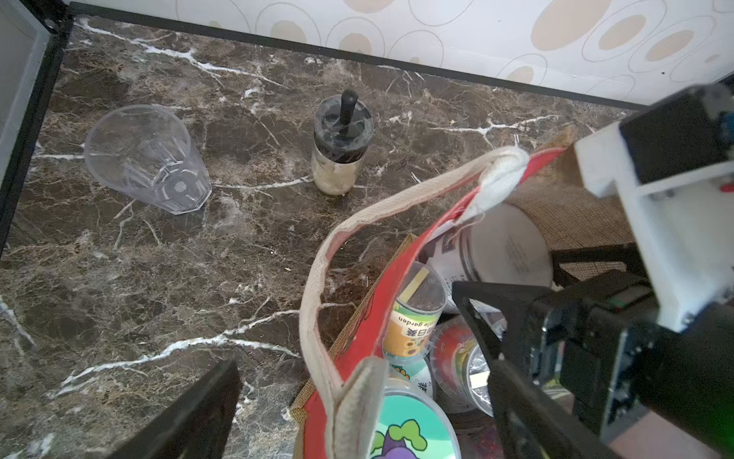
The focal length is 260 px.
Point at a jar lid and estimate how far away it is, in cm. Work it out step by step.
Position in the image: (342, 118)
Opposite edges: (315, 142), (371, 114)
Apparent size = sqrt((371 - 315)^2 + (142 - 114)^2) = 63 px
Actual size: about 6.7 cm
Depth = focal length * actual size / apparent size = 260 * 6.7 / 63 = 27.7 cm
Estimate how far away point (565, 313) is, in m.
0.120
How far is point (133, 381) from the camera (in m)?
0.264
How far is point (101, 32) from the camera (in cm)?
34.5
